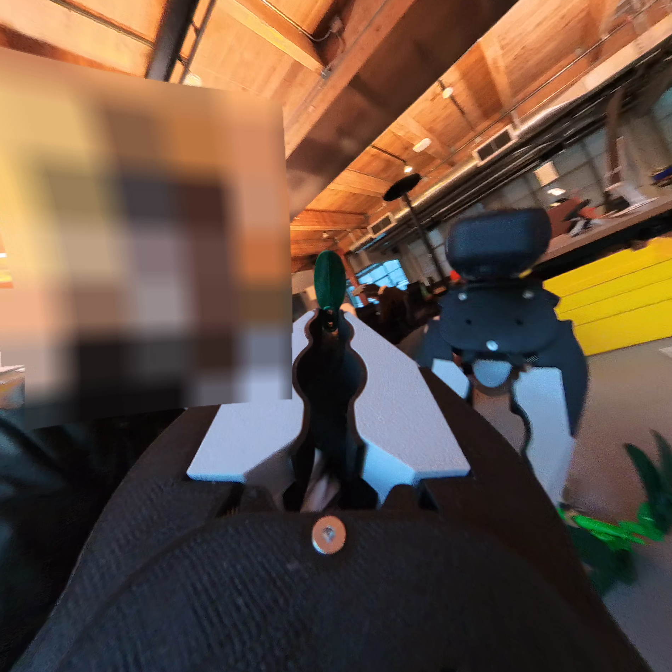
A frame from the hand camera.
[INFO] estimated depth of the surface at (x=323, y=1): 2442 millimeters.
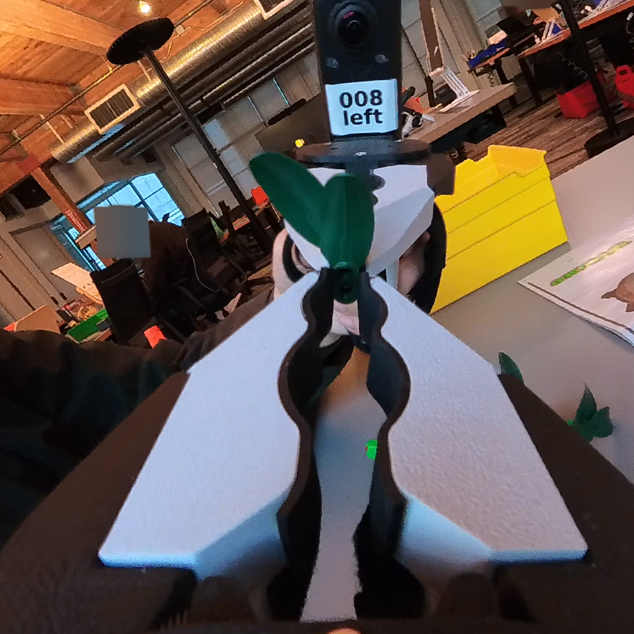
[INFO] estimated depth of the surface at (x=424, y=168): 230 millimeters.
